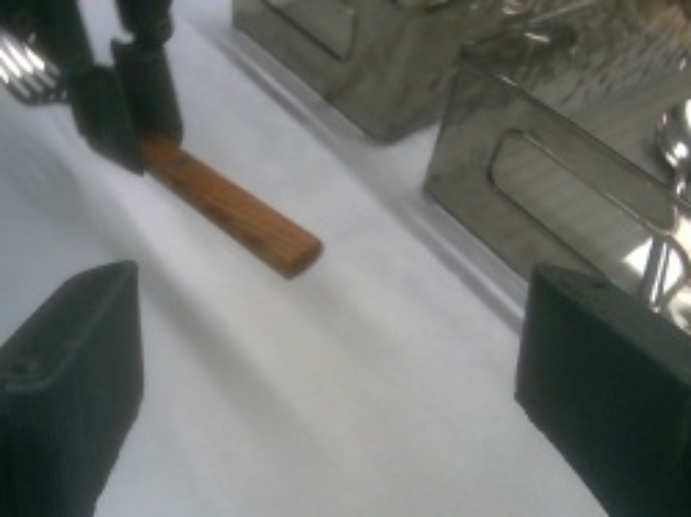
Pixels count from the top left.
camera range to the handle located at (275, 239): 7 in
